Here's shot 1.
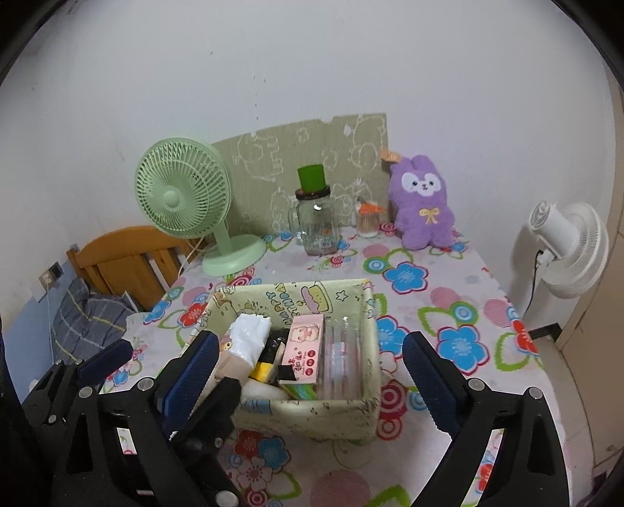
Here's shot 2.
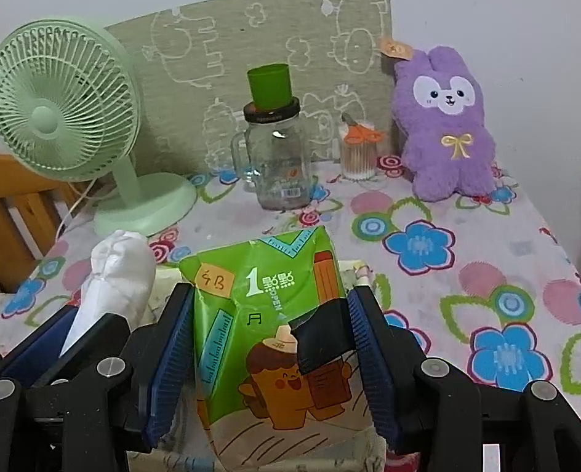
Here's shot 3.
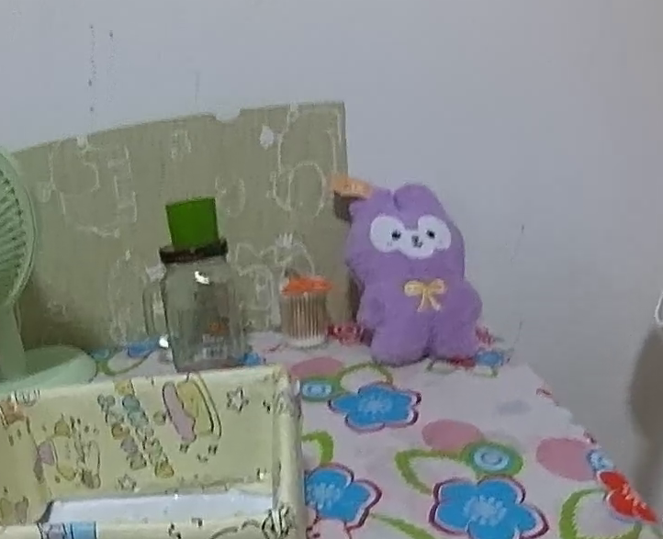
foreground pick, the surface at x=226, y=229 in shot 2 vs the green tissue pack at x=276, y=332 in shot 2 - the green tissue pack at x=276, y=332 in shot 2
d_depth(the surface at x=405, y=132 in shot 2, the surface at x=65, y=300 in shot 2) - 7.9 cm
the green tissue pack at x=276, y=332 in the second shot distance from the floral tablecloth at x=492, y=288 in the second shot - 31.4 cm
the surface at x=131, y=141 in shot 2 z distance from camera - 41.3 cm
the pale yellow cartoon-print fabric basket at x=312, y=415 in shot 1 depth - 15.6 cm
